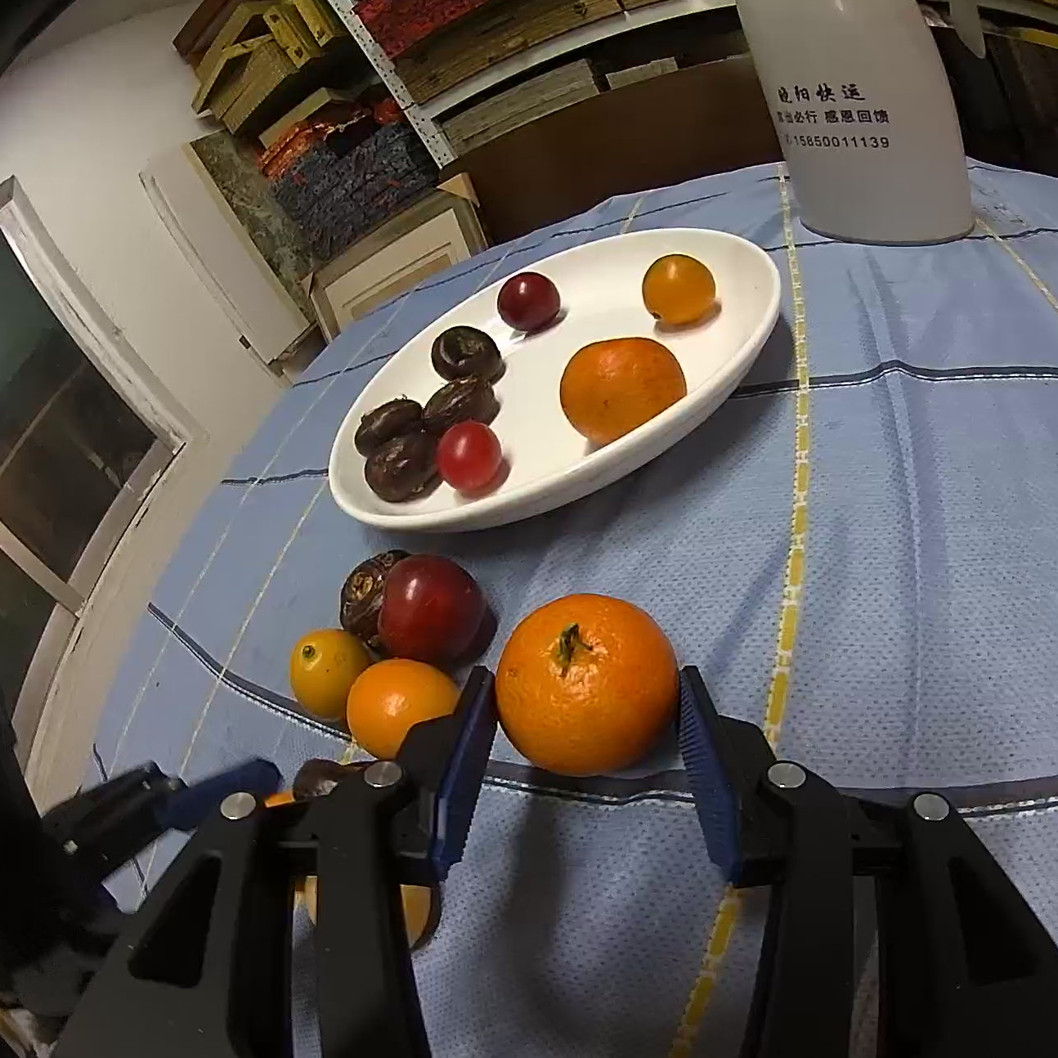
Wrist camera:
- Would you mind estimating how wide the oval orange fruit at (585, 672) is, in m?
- I'd say 0.041 metres.
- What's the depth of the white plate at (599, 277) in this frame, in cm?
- Roughly 30.7 centimetres from the viewpoint.
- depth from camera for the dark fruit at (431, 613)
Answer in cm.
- Roughly 15.8 centimetres from the viewpoint.
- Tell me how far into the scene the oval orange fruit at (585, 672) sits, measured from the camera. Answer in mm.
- Somewhere near 103 millimetres.
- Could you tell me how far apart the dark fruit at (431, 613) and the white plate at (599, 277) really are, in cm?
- Looks like 26.2 centimetres.
